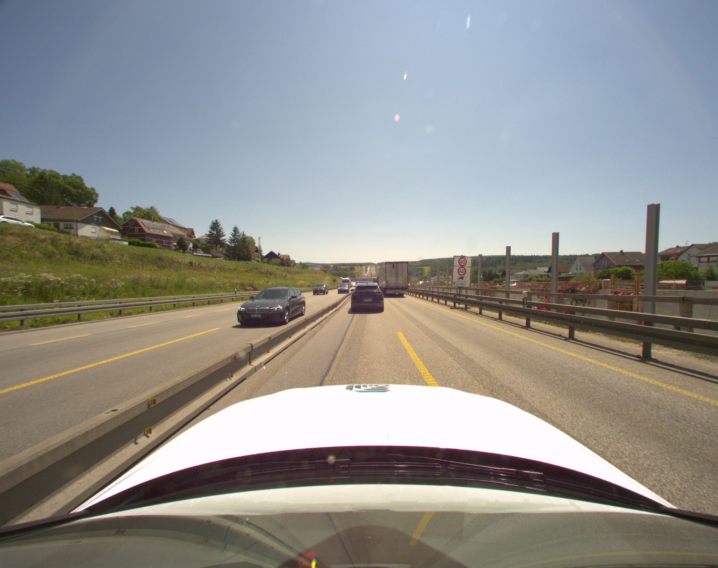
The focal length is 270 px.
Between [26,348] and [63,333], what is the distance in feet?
9.55

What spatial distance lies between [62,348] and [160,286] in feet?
63.3

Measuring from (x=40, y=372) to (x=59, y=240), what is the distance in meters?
44.3

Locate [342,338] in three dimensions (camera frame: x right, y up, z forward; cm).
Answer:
(-62, -155, 755)

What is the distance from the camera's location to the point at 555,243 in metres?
14.7

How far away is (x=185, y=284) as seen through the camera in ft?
88.6

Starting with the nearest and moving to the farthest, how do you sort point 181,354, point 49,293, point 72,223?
1. point 181,354
2. point 49,293
3. point 72,223

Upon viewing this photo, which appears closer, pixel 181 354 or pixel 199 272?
pixel 181 354

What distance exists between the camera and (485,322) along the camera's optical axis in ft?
34.5

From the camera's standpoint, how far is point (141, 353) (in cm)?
622

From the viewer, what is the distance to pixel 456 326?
9.50m

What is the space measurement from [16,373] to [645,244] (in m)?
17.5

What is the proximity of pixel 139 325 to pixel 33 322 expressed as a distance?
175 inches

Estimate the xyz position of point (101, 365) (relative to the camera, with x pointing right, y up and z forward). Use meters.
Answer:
(-5.15, -1.61, 5.27)

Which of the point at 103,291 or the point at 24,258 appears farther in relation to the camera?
the point at 24,258

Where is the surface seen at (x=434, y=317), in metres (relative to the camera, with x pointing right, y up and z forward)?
(3.16, -1.55, 12.01)

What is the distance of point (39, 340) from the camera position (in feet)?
26.5

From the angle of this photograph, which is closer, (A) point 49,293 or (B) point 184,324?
(B) point 184,324

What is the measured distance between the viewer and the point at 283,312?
10.9 meters

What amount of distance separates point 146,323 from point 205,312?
4.93 meters

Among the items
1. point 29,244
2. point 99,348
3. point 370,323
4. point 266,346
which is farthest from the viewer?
point 29,244

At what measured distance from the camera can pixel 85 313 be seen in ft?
40.3

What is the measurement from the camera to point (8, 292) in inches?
512
